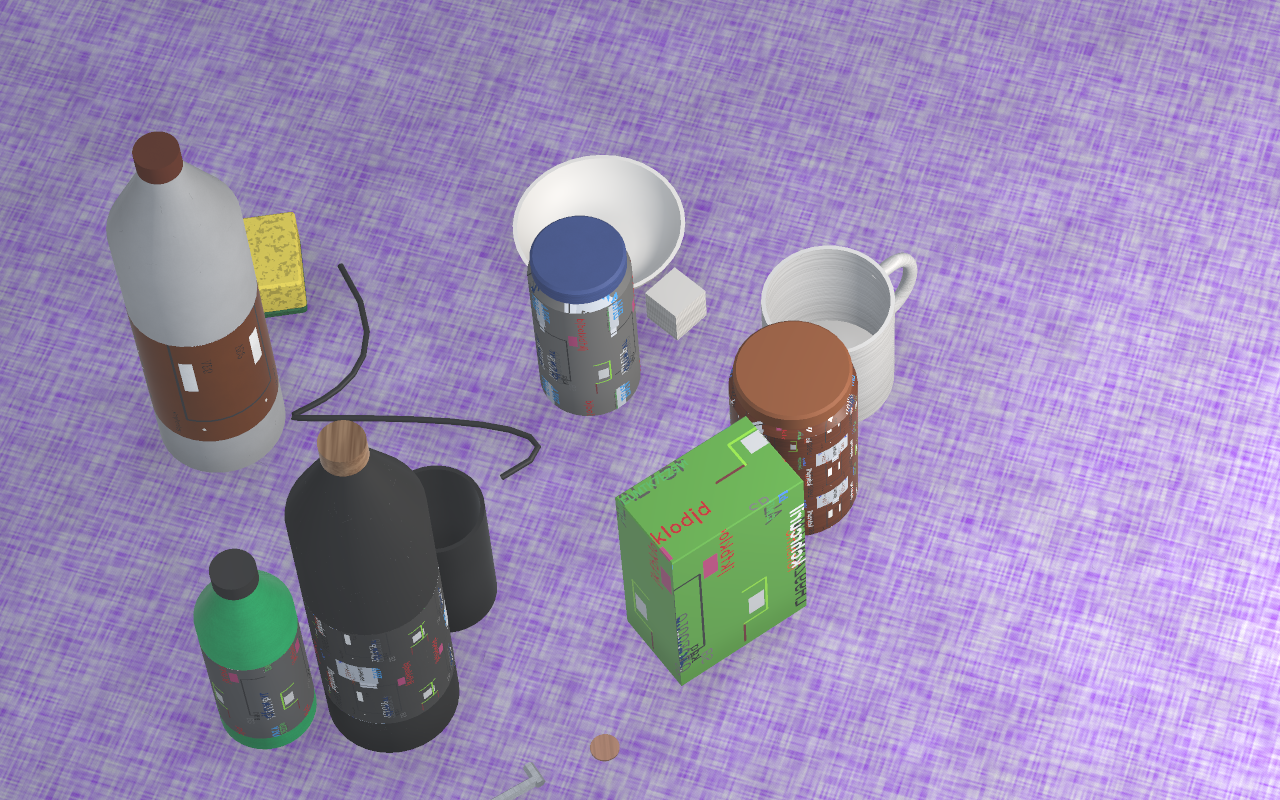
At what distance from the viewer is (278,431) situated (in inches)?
108.73

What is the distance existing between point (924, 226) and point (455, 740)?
1.700ft

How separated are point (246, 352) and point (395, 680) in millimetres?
260

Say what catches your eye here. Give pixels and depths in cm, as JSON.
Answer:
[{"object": "box", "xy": [713, 550], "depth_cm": 253.4}, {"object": "bowl", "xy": [612, 201], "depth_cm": 285.7}]

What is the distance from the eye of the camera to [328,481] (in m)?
2.41

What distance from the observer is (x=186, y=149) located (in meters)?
2.91

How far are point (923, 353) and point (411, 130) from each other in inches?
16.46

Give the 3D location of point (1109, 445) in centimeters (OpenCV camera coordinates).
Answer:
(32.0, 3.1, 273.2)

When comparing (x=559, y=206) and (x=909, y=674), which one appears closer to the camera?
(x=909, y=674)

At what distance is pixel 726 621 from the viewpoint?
2.62m

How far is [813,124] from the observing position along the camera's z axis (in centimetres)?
289.4

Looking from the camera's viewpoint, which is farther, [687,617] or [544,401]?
[544,401]

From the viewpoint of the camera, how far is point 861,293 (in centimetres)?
275.5

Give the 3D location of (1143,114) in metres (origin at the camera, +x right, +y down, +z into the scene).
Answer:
(0.363, -0.206, 2.885)

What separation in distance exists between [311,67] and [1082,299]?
1.956 feet

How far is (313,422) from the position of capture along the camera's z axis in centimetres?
277.3

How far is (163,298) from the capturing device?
257.9cm
